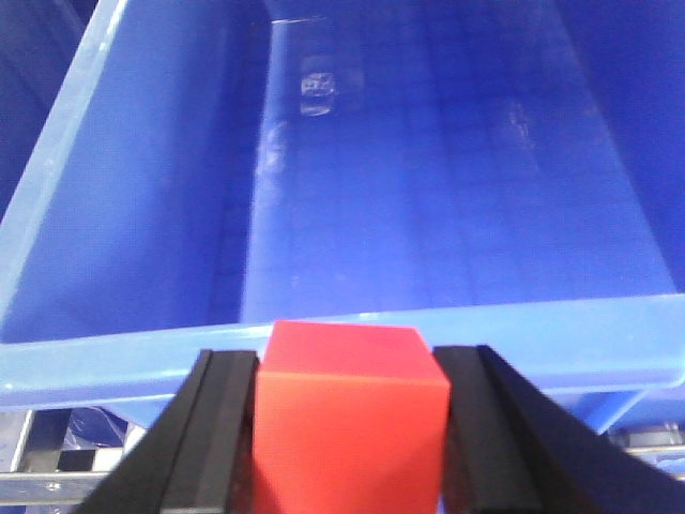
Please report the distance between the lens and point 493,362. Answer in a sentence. In camera coordinates, point 493,362 has a depth of 0.100 m.
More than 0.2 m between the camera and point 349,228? yes
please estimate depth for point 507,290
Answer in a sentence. From the lens, point 507,290 is about 0.358 m away.
